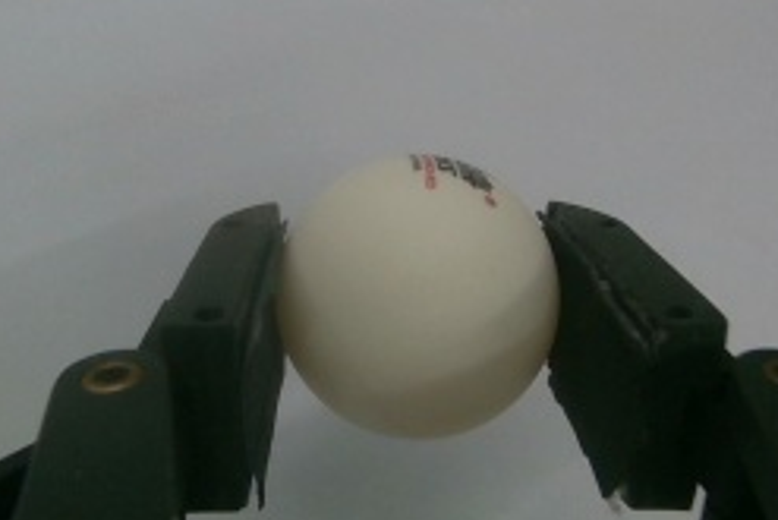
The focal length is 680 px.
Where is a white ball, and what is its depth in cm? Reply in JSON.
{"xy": [417, 304], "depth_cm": 7.3}
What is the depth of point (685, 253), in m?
0.193
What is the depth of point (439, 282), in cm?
7.3
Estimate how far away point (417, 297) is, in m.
0.073
